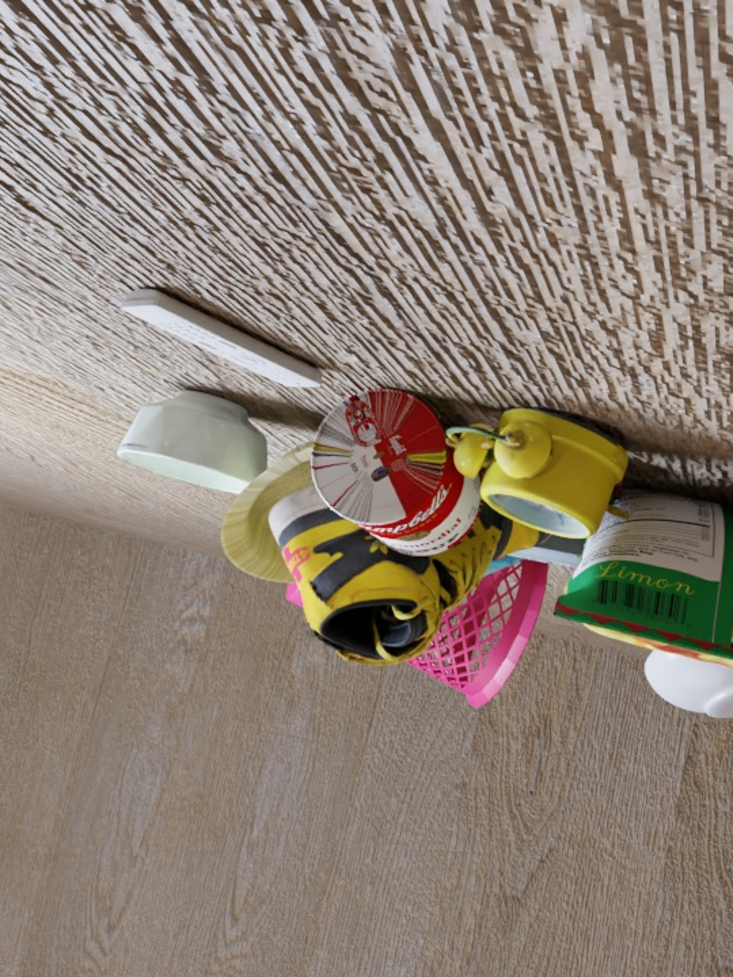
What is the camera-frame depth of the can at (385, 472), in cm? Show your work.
Edge pixels: (312, 481), (477, 481)
Real size across the view ≈ 10.8 cm
Size in pixels = 477 − 312 = 165 px
Focal length ≈ 1250 px
Distance from the camera = focal length × real size / size in pixels = 1250 × 10.8 / 165 = 81.8 cm
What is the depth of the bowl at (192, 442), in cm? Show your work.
Edge pixels: (131, 424), (267, 466)
Real size across the view ≈ 10.9 cm
Size in pixels = √((267 − 131)² + (466 − 424)²) = 142 px
Distance from the camera = focal length × real size / size in pixels = 1250 × 10.9 / 142 = 96.0 cm
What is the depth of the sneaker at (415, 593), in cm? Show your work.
Edge pixels: (270, 512), (540, 538)
Real size across the view ≈ 20.1 cm
Size in pixels = √((540 − 270)² + (538 − 512)²) = 271 px
Distance from the camera = focal length × real size / size in pixels = 1250 × 20.1 / 271 = 92.7 cm
